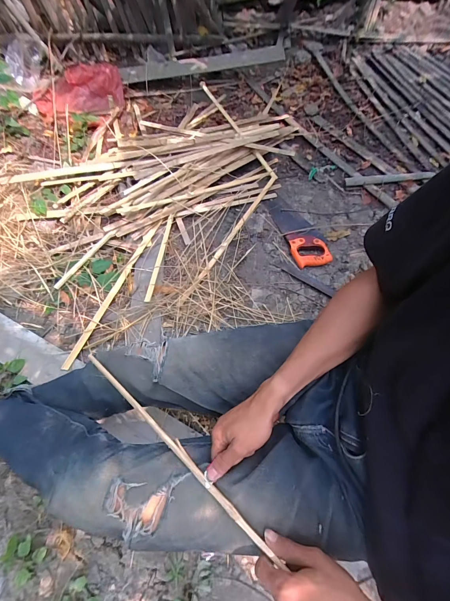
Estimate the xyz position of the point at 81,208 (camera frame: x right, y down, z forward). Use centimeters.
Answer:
(-50.5, -32.5, 101.1)

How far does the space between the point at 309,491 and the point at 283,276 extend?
2.031 ft

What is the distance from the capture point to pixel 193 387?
51.1 centimetres

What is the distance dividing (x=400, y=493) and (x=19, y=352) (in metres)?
0.900

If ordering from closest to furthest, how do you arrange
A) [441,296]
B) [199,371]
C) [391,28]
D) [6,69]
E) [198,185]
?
[441,296] → [199,371] → [198,185] → [6,69] → [391,28]

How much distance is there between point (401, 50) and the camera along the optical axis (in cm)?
146.0

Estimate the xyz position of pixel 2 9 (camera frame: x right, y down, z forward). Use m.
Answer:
(-0.901, -1.175, 1.161)

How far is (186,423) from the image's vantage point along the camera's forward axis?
735mm

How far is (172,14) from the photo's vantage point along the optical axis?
1225 millimetres

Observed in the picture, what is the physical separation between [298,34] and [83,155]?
1236 mm

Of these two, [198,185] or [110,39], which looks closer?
[198,185]

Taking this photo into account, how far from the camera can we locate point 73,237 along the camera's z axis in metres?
0.987

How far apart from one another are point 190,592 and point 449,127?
1.751 m

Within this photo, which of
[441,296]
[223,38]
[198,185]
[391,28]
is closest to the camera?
[441,296]

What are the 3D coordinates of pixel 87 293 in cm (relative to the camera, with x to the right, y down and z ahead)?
(-43.4, -2.3, 90.4)

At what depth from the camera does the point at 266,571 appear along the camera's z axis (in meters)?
0.346

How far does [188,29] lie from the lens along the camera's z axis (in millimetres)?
1289

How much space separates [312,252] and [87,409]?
76.2 centimetres

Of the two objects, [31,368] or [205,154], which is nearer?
[31,368]

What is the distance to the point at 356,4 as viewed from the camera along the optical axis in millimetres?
1480

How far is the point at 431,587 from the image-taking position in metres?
0.312

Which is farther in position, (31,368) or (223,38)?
(223,38)

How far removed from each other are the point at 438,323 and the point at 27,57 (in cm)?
175.5
